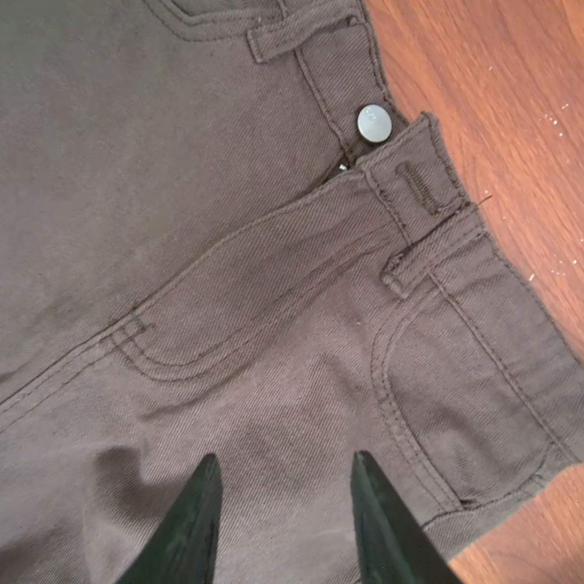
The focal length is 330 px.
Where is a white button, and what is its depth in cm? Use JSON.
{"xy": [375, 126], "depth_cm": 15.5}
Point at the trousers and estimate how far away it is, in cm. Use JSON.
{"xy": [151, 274], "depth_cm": 15.9}
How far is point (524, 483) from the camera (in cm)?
17.0
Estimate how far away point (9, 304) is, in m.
0.170
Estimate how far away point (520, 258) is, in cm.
17.0
